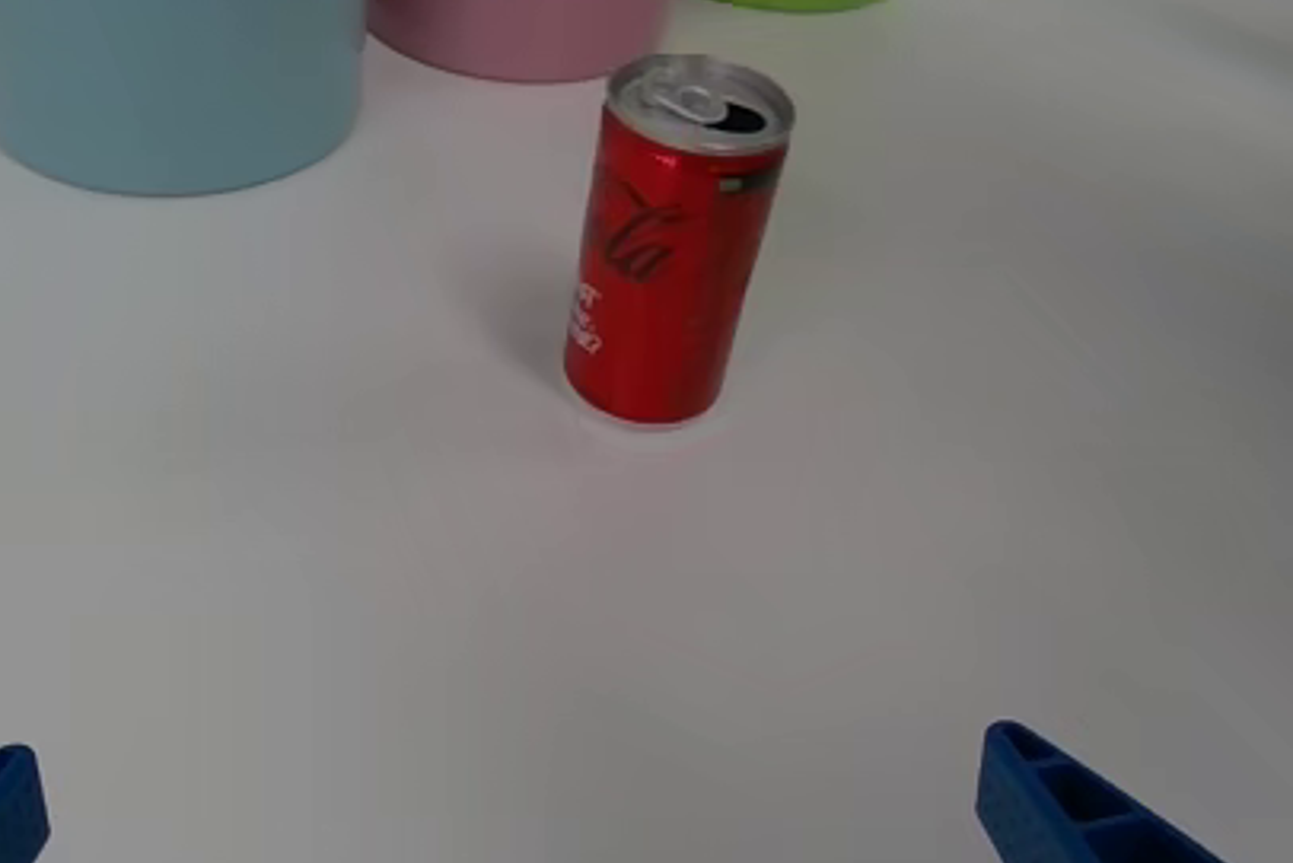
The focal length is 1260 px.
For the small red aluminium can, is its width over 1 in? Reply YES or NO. YES.
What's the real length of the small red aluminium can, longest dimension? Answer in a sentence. I'd put the small red aluminium can at 4.4 in.
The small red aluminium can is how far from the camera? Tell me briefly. 13.5 in, roughly.
